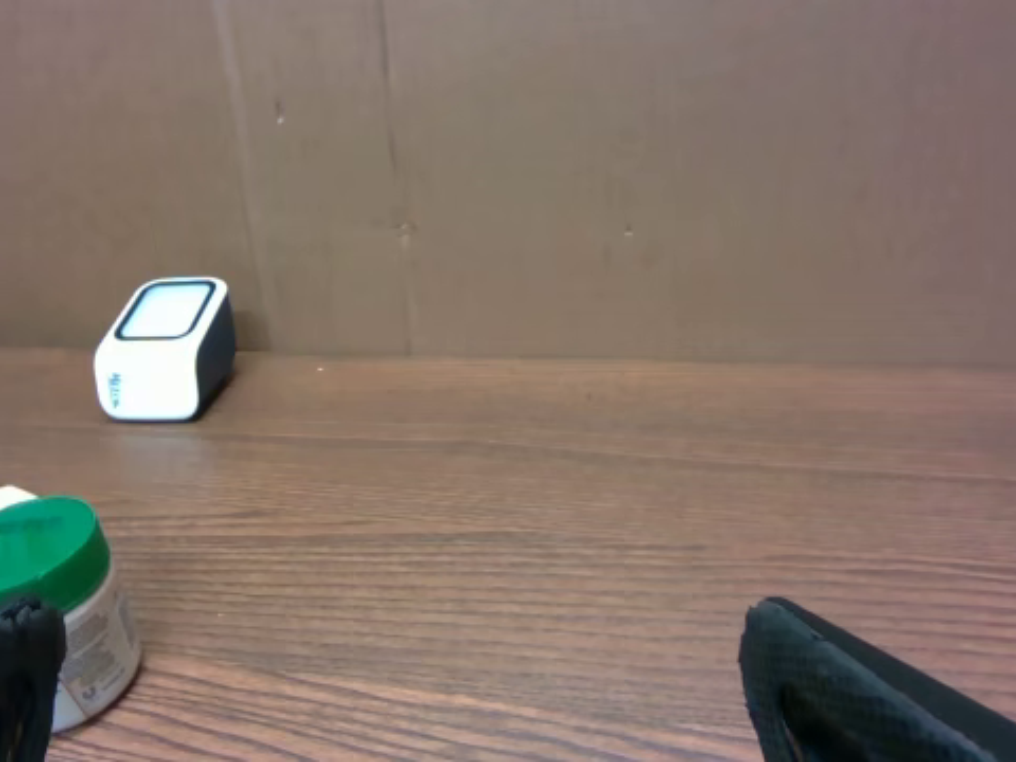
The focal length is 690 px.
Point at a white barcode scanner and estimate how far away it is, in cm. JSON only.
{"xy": [164, 352], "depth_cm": 54.9}
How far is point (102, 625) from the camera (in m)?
0.295
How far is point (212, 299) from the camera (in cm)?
59.5
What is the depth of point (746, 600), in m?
0.342
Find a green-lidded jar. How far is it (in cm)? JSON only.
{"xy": [32, 551], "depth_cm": 28.5}
